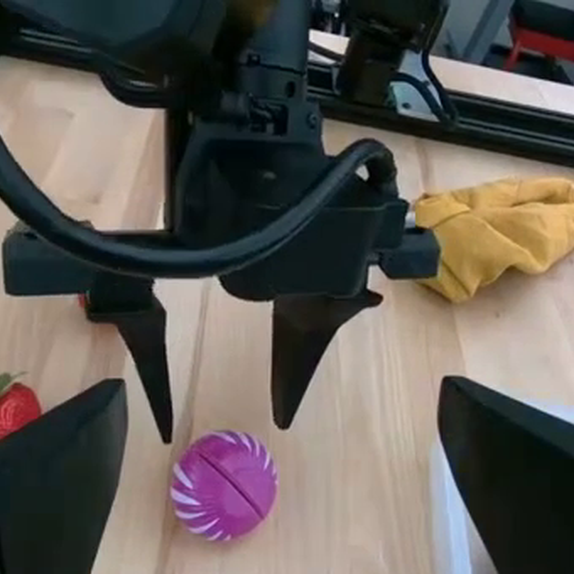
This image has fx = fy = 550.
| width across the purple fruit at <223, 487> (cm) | 5.4 |
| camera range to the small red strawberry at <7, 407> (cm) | 28.5 |
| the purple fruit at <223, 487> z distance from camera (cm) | 26.6 |
